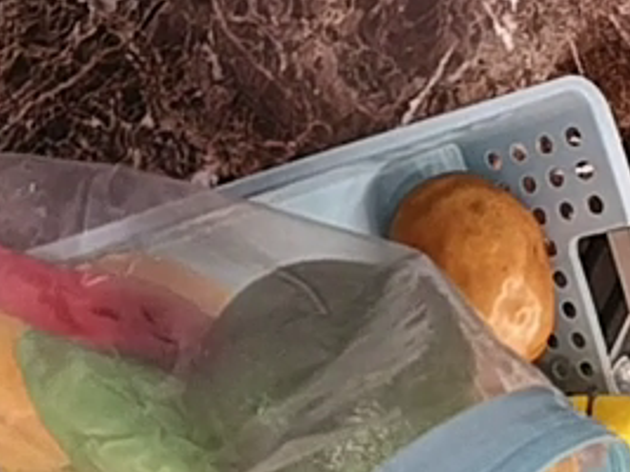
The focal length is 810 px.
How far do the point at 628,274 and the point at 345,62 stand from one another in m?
0.151

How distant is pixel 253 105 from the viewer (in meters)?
0.324

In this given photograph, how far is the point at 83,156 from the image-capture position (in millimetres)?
287

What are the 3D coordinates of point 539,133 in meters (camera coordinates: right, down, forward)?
(0.089, -0.040, 0.313)

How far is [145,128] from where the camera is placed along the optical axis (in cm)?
30.0

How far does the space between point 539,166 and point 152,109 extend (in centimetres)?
15.7

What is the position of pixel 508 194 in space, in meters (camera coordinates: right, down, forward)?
(0.077, -0.016, 0.317)

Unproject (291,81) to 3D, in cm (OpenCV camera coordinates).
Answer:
(-1.0, -6.4, 33.4)

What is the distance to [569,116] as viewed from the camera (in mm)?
302

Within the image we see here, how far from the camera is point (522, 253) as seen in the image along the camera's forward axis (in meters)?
0.306

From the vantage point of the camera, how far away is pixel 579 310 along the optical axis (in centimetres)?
33.8

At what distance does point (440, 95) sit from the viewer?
0.375 metres

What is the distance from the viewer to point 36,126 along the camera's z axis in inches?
10.96

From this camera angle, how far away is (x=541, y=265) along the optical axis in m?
0.313
